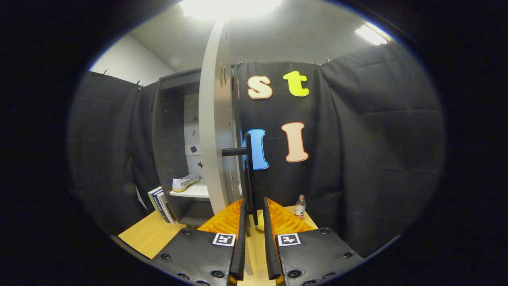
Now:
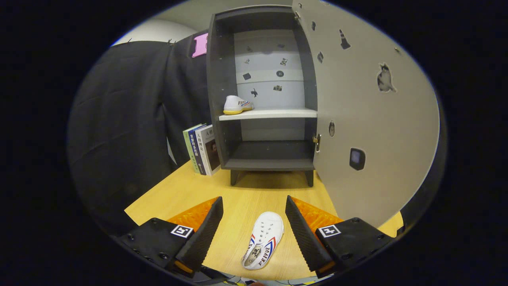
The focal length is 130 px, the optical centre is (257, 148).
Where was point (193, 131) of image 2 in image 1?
[155, 194]
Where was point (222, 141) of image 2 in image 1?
[175, 207]
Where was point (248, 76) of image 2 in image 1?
[194, 149]
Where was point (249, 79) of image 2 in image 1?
[195, 152]
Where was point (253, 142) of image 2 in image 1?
[202, 201]
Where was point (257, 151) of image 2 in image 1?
[203, 212]
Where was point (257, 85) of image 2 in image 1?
[201, 155]
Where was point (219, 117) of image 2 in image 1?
[169, 192]
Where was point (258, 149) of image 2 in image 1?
[203, 210]
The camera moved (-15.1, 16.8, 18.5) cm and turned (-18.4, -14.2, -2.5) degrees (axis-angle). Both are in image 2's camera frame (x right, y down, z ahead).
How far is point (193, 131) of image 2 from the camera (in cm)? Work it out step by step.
In image 1: (155, 194)
Lens distortion: too large to triangulate
Estimated depth ≈ 54.6 cm
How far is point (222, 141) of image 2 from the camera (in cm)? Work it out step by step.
In image 1: (175, 207)
Lens distortion: too large to triangulate
Estimated depth ≈ 46.8 cm
